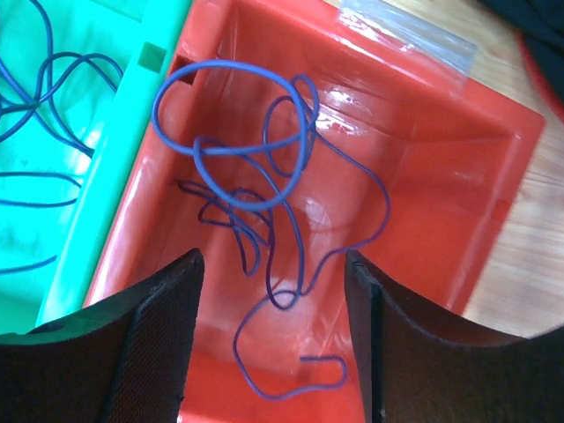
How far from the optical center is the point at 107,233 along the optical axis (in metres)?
0.11

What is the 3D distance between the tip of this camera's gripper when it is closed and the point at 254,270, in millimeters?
49

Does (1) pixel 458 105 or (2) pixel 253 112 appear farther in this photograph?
(2) pixel 253 112

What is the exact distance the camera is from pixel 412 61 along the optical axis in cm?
11.5

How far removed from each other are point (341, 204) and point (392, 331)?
4.76 inches

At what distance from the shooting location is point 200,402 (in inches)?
6.49

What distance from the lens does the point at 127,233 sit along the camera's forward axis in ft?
0.36

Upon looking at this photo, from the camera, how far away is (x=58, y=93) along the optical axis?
0.17m

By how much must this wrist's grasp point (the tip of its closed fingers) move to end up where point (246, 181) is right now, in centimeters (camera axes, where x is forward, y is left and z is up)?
(3.9, 1.5, 3.3)

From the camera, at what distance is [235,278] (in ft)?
0.64

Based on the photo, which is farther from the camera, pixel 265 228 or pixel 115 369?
pixel 265 228

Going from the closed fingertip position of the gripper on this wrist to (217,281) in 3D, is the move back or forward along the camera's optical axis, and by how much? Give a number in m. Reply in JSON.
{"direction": "forward", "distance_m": 0.045}

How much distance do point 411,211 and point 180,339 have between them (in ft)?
0.37

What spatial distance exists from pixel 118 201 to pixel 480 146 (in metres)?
0.13

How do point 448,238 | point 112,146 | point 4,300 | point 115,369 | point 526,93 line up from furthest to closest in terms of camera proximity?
point 526,93
point 4,300
point 448,238
point 112,146
point 115,369

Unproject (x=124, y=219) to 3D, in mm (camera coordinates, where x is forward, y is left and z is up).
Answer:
(110, 45, -2)

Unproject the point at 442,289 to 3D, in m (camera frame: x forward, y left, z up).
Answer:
(0.134, -0.057, -0.028)

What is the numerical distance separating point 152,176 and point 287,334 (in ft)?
0.42

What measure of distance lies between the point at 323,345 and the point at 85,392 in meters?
0.16

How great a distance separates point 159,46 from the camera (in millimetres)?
105

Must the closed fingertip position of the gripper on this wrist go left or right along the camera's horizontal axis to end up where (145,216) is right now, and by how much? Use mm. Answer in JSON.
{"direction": "left", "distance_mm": 37}

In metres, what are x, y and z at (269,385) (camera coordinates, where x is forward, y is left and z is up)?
(0.194, 0.006, -0.089)

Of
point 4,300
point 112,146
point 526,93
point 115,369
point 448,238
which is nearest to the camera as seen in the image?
point 115,369

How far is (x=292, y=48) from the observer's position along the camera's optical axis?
12.7 cm

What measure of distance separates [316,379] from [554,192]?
173 mm

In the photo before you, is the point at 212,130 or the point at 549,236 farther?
the point at 549,236

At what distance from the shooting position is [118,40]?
170 millimetres
